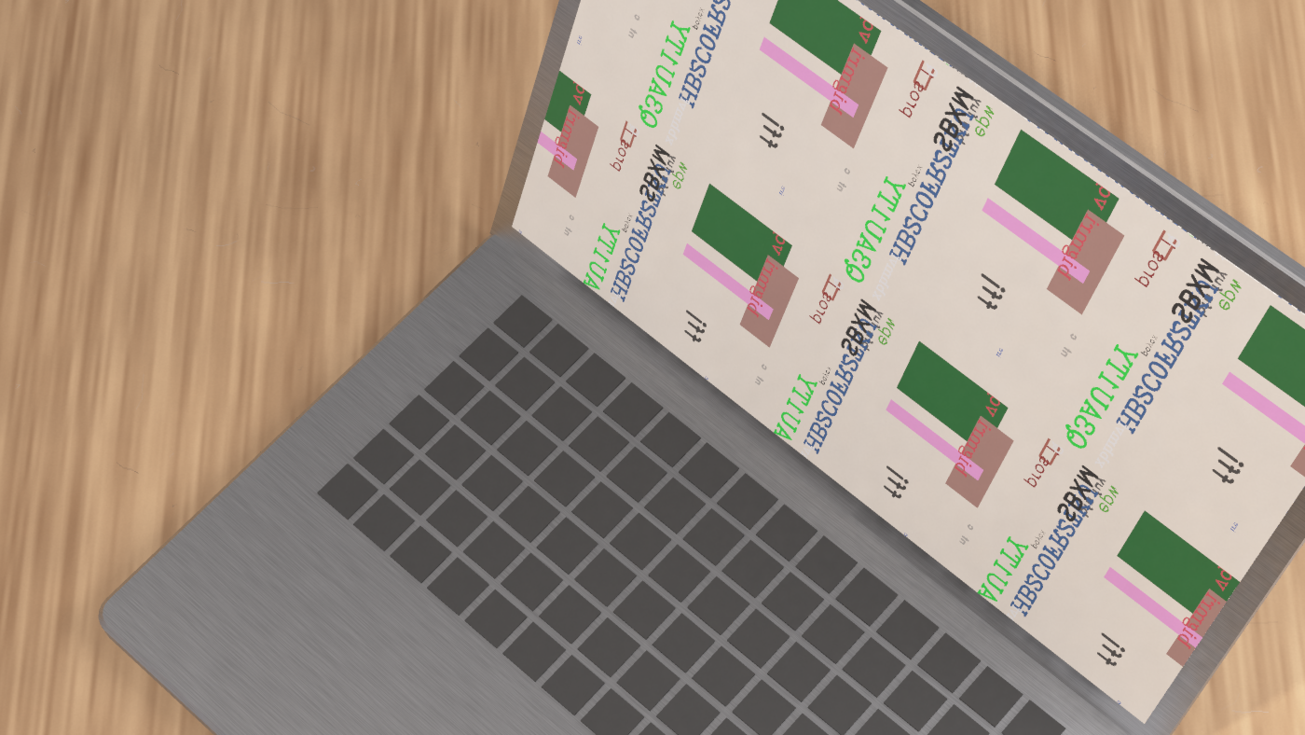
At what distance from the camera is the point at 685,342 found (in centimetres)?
90.4

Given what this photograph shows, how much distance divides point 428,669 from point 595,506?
0.283ft

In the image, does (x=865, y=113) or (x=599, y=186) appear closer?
(x=865, y=113)

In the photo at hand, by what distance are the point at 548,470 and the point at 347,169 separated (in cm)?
16.4

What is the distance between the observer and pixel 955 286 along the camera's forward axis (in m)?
0.811

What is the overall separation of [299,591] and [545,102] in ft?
0.661

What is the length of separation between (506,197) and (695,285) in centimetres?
9.2

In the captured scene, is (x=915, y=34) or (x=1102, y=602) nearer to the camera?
(x=915, y=34)

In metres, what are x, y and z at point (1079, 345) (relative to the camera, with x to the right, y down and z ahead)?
(0.140, -0.007, 0.789)

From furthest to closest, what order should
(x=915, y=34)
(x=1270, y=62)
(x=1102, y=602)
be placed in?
(x=1270, y=62) → (x=1102, y=602) → (x=915, y=34)

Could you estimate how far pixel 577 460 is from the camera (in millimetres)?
901

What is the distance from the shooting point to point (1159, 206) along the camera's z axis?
747 millimetres

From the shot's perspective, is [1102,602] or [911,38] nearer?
[911,38]

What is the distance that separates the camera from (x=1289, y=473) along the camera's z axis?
75.8 cm

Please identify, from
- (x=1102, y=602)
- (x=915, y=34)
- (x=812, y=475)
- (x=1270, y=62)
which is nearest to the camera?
(x=915, y=34)

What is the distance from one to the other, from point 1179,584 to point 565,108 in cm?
28.1

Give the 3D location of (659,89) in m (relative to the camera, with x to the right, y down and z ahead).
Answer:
(0.002, -0.099, 0.857)

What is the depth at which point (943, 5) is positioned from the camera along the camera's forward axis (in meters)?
1.005

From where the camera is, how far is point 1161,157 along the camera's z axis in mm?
969

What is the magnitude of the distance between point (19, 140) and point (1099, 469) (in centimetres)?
46.2

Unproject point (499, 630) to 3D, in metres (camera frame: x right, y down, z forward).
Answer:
(-0.055, 0.095, 0.871)

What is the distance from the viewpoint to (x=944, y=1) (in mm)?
1005

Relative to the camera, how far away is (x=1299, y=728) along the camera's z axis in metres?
0.861
